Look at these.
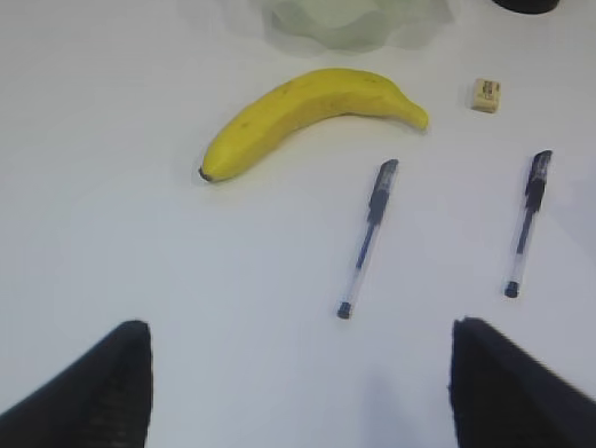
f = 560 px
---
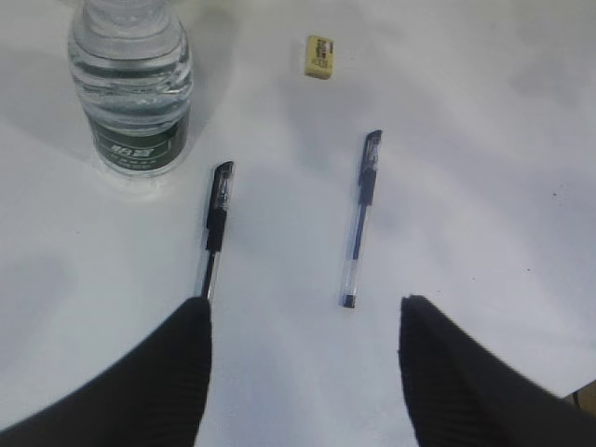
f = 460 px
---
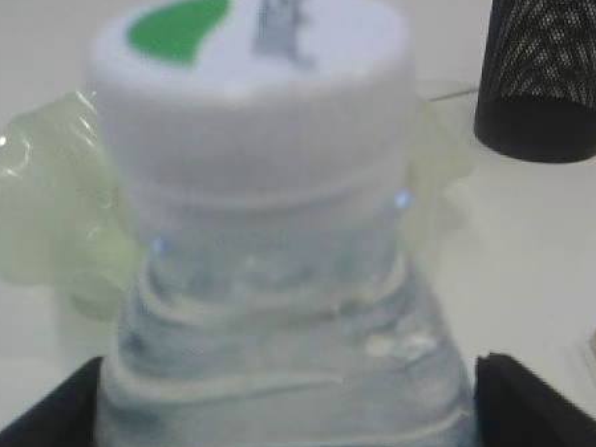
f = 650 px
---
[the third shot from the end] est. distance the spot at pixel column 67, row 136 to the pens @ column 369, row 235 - 0.267 metres
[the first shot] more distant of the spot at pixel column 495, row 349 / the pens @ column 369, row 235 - the pens @ column 369, row 235
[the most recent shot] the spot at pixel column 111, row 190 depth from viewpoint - 0.344 metres
